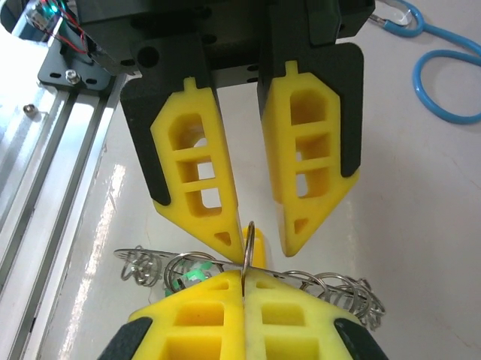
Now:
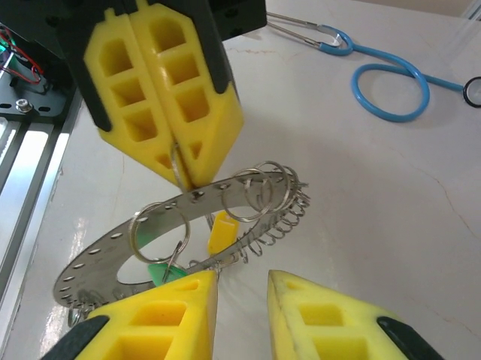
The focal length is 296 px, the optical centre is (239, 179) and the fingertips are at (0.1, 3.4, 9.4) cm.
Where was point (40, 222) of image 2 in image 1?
[84, 198]
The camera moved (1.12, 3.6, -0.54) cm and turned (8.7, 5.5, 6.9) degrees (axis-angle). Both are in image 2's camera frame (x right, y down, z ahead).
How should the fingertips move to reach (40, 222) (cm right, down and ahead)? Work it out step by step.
In image 1: (84, 198)
Lens distortion: small
Without the rotation = (84, 198) rotated by (-8.7, -5.5, -6.9) degrees = (47, 269)
Shift in y = 269 - 222 = 47 px
Pixels from centre = 269 - 179 = 90 px
Depth = (focal length · move down - pixels from centre · move ahead) / shift = (296 · 3.6 - 90 · (-0.54)) / 47 = (1065.6 - (-48.6)) / 47 = 1114.2 / 47 = 23.7 cm
Right of the camera ≈ -16.1 cm
Down from the camera ≈ 3.5 cm
Offset = (right, down, depth) - fingertips = (-16.1, 3.5, 23.7) - (0.1, 3.4, 9.4) = (-16.2, 0.1, 14.3) cm
Between the fingers? no
